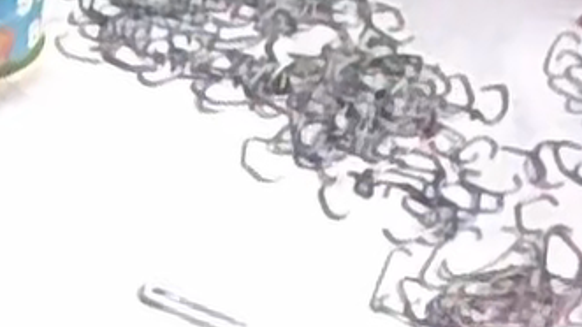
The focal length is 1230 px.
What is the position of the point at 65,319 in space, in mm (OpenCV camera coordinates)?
(-105, 73, 573)

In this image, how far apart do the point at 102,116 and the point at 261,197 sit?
0.354 ft

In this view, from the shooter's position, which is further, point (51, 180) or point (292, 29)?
point (292, 29)

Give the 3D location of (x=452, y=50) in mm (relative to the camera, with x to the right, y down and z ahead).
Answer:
(97, -69, 755)

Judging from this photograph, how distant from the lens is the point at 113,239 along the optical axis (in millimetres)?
614

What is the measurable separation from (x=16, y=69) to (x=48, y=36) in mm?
37

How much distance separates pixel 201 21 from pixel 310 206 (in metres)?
0.16

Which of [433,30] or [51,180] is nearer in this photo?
[51,180]

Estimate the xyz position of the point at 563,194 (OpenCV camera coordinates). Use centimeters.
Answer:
(14.4, 1.6, 67.3)

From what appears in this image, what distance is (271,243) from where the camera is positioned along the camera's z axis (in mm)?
629

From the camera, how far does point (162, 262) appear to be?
600mm

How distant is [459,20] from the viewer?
771 mm

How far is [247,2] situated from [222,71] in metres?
0.08

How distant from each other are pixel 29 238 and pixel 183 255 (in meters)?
0.08

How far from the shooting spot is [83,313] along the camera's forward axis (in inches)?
22.68

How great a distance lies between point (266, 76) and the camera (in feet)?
2.38

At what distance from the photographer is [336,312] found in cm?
60.3

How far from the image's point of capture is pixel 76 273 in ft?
1.95

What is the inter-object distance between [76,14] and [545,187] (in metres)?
0.30

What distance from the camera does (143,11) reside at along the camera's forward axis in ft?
2.50
